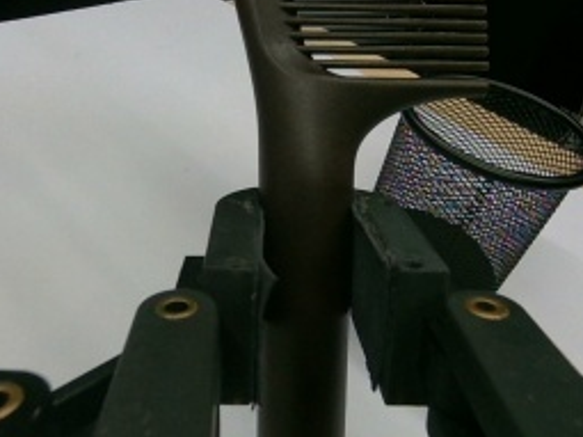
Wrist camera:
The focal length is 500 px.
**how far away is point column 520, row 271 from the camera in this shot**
I'd say 30.6 cm.

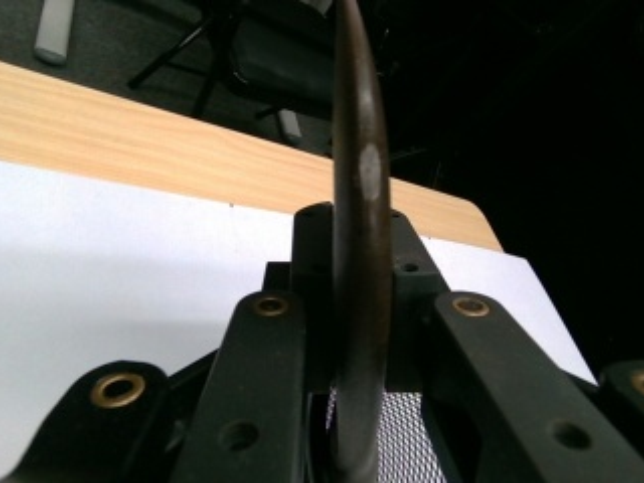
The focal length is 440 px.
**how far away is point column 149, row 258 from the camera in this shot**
I'd say 23.4 cm.

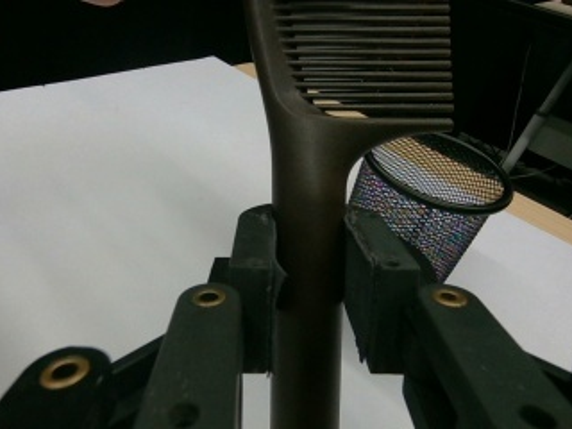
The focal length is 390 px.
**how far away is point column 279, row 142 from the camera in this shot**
I'd say 9.2 cm.

